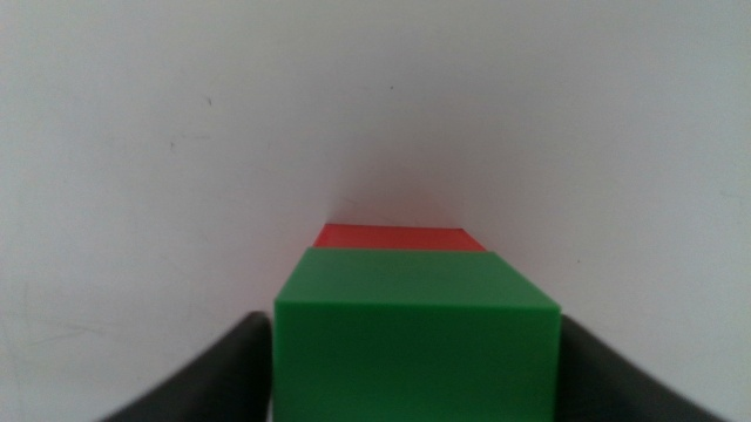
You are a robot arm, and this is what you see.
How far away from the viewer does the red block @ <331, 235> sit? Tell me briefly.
Seen from the camera, the red block @ <331, 235> lies at a depth of 16.8 cm.

